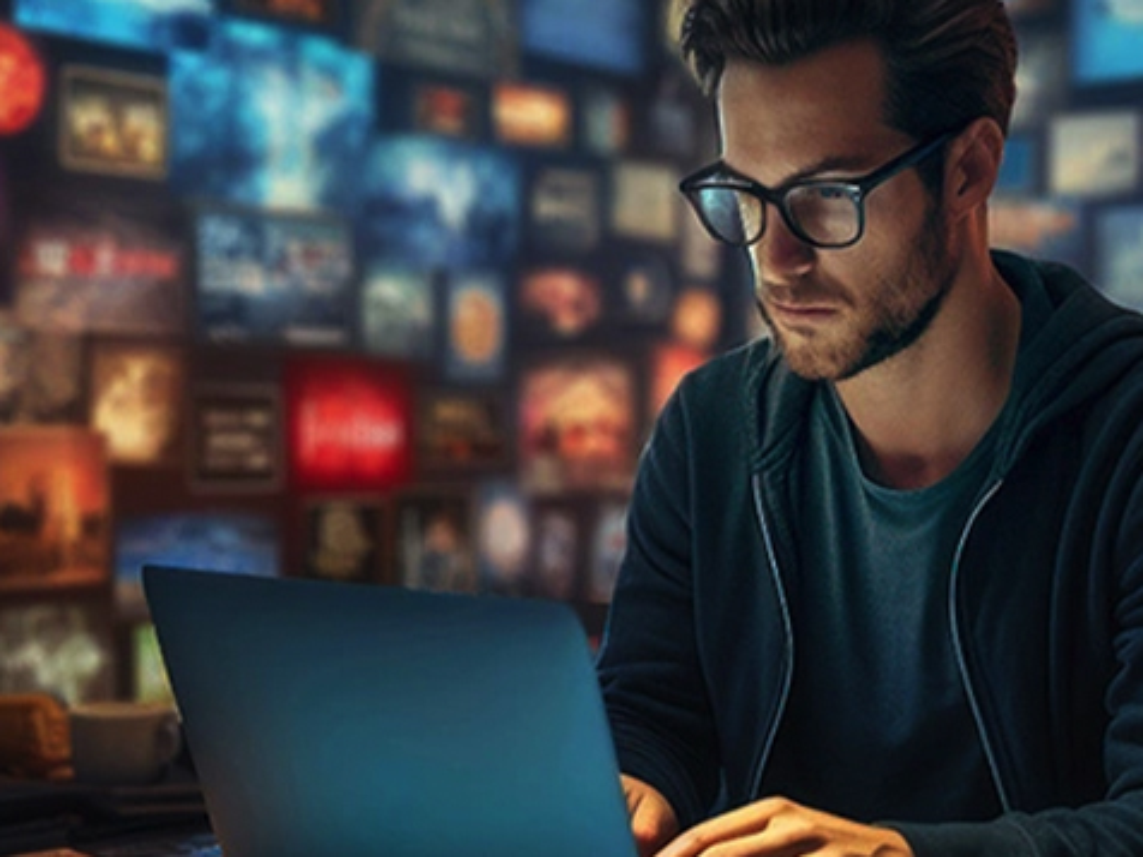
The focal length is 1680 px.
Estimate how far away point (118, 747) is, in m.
1.396
